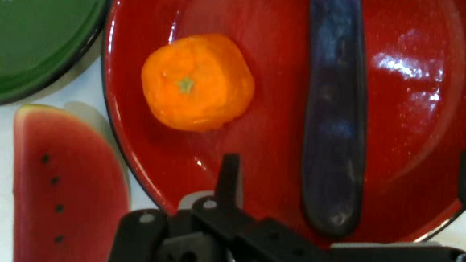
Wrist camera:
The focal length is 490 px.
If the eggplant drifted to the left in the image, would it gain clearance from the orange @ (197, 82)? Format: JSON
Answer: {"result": "no"}
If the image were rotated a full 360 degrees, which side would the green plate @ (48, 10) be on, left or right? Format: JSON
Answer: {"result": "left"}
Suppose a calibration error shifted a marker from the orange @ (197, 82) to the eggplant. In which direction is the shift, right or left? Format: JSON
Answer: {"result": "right"}
